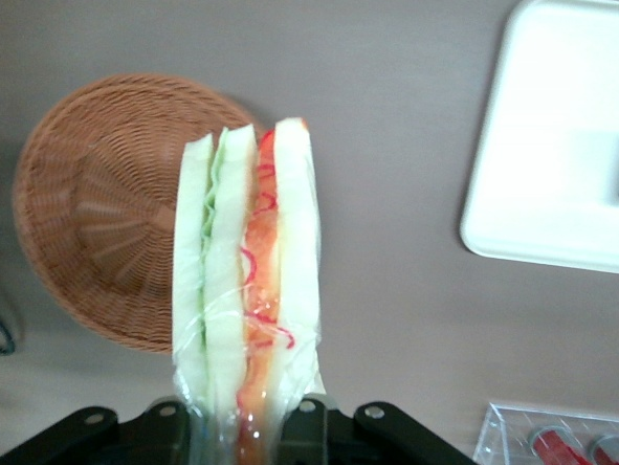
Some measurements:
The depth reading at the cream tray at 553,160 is 43.8 centimetres.
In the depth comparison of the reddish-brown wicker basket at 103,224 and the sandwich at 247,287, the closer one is the sandwich.
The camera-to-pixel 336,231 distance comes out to 46.8 centimetres.
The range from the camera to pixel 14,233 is 47.6 centimetres.
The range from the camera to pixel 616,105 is 42.2 centimetres.
